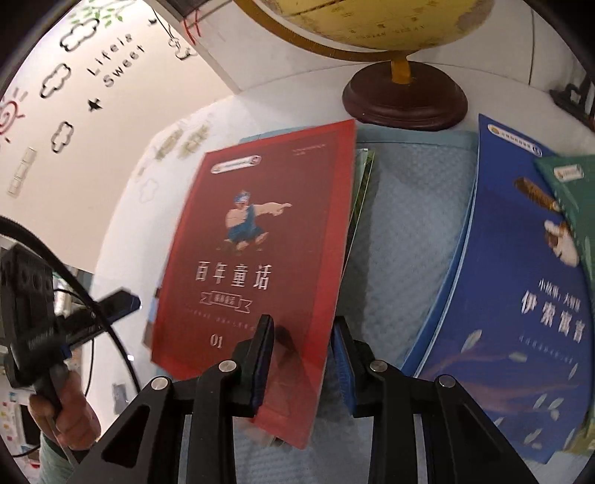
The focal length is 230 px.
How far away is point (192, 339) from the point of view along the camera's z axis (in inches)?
5.72

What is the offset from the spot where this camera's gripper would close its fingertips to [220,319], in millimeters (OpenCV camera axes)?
(-53, 0, 10)

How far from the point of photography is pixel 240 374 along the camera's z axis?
7.3cm

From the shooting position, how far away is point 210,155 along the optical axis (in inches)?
8.18

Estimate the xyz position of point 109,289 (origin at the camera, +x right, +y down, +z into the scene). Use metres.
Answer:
(-0.347, 0.047, 0.309)

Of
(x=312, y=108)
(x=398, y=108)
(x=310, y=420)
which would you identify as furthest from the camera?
(x=312, y=108)

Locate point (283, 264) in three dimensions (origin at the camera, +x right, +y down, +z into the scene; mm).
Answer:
(-10, 1, 133)

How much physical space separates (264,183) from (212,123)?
0.252m

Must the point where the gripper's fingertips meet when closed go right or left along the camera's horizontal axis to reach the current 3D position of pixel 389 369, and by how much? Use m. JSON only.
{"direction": "right", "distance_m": 0.031}

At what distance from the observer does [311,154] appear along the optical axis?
0.151 m

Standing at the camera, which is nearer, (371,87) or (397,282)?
(397,282)

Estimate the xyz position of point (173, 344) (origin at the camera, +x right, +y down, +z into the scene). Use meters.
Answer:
(-0.100, 0.063, 0.152)

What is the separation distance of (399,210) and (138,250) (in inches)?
13.54

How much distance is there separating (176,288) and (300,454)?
0.507 ft

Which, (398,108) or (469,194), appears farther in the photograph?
(398,108)

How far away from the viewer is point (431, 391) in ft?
0.206

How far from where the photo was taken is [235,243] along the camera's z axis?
0.153m

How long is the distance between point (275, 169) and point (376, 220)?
8.2 centimetres

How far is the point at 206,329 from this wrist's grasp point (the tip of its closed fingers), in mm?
67

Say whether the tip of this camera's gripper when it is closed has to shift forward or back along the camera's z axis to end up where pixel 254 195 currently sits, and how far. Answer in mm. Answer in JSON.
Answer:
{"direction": "forward", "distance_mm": 31}

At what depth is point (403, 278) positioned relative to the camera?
122mm

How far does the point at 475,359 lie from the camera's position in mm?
87

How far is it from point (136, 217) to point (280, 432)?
395 millimetres

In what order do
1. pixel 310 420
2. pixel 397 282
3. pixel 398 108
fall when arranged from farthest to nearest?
pixel 398 108, pixel 397 282, pixel 310 420

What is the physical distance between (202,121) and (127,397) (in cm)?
46.7

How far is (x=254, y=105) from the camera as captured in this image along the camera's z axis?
270 millimetres

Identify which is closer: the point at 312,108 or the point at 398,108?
the point at 398,108
